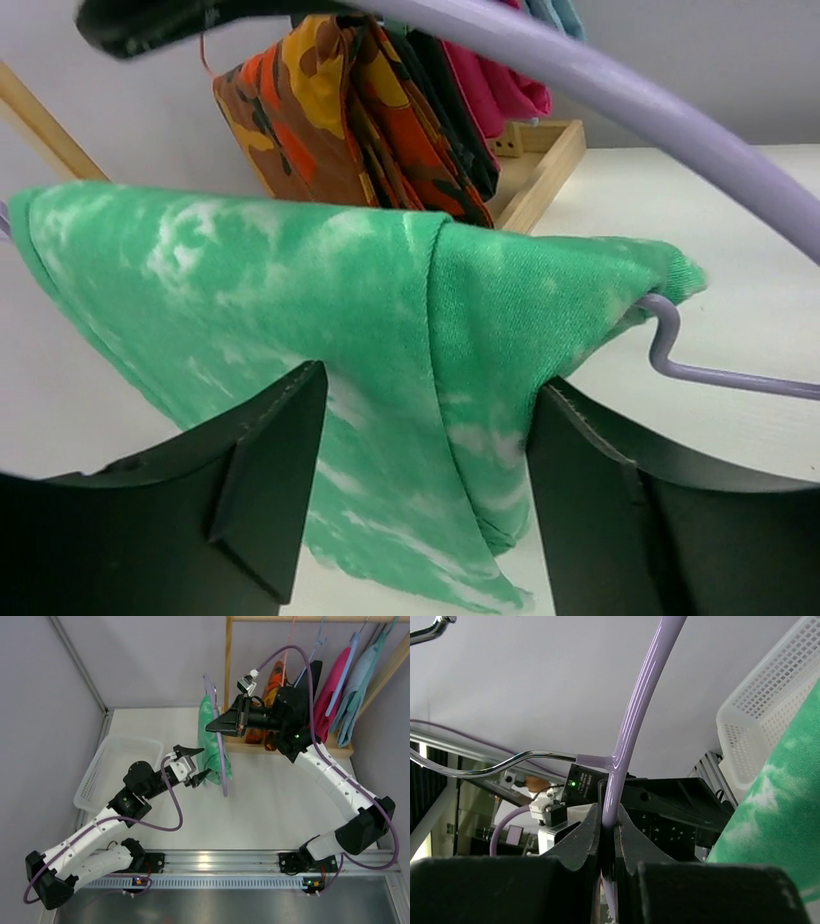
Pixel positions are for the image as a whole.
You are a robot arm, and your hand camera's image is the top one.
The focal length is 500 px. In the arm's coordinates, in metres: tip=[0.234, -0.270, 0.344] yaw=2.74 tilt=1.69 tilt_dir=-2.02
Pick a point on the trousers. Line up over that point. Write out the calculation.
Trousers: pixel (385, 295)
Spot straight below the gripper: (419, 374)
Offset right in the image ≈ 0.003 m
Offset up in the image ≈ 0.000 m
Image right, in the arm's axes = (cos(yaw), sin(yaw)) = (cos(2.74), sin(2.74)) = (-0.920, 0.391)
Image up, in the arm's axes = (-sin(yaw), cos(yaw)) = (-0.391, -0.920)
Move = offset right × image right + offset up × image up = 0.003 × (-0.920, 0.391) + 0.000 × (-0.391, -0.920) = (-0.003, 0.001) m
Target = tip + move = (0.234, -0.270) + (-0.003, 0.001) = (0.231, -0.269) m
Distance to move = √((-0.003)² + 0.001²) = 0.003 m
Lined up to begin with (within 0.02 m)? 0.003 < 0.02, so yes
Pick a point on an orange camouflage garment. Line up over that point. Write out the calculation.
Orange camouflage garment: pixel (320, 116)
Spot straight below the gripper: (419, 374)
Offset right in the image ≈ -0.082 m
Offset up in the image ≈ 0.272 m
Image right, in the arm's axes = (cos(yaw), sin(yaw)) = (cos(2.74), sin(2.74)) = (-0.920, 0.391)
Image up, in the arm's axes = (-sin(yaw), cos(yaw)) = (-0.391, -0.920)
Move = offset right × image right + offset up × image up = -0.082 × (-0.920, 0.391) + 0.272 × (-0.391, -0.920) = (-0.031, -0.282) m
Target = tip + move = (0.234, -0.270) + (-0.031, -0.282) = (0.203, -0.552) m
Distance to move = √((-0.031)² + (-0.282)²) = 0.284 m
Lined up to begin with (within 0.02 m)? 0.284 ≥ 0.02, so no
